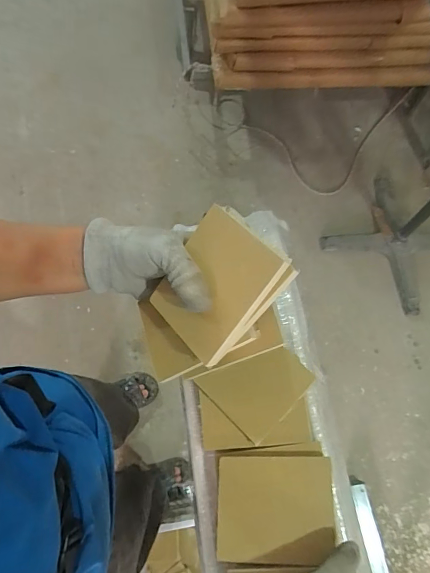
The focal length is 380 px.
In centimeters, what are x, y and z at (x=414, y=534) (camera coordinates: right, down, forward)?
(57.4, 71.4, 110.4)

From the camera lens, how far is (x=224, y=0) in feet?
3.838

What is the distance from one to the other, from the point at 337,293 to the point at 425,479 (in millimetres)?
623

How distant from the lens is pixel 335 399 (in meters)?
1.245

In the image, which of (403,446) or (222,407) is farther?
(403,446)

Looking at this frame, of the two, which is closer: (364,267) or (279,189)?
(364,267)

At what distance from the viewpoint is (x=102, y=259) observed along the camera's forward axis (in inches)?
12.40

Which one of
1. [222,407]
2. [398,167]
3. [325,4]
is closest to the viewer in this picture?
[222,407]

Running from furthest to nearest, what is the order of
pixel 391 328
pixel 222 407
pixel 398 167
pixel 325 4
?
pixel 398 167 > pixel 391 328 > pixel 325 4 > pixel 222 407

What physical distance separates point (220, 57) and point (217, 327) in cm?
127.2

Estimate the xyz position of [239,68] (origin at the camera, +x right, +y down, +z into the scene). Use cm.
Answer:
(8.1, -73.1, 128.2)

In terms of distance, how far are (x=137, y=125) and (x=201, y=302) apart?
1450mm

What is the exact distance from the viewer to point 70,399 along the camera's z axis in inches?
18.27

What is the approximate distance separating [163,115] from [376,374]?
1.243 m

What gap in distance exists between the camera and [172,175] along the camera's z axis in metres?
1.528

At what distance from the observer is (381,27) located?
1.150 metres

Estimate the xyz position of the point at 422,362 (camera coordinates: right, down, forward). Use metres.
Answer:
(0.681, 0.249, 1.256)

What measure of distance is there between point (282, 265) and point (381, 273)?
1195mm

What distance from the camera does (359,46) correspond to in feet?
3.952

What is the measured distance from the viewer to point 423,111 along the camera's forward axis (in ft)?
4.845

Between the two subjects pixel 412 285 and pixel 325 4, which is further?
pixel 412 285

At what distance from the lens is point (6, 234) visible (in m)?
0.320

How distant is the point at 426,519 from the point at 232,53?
154.4cm
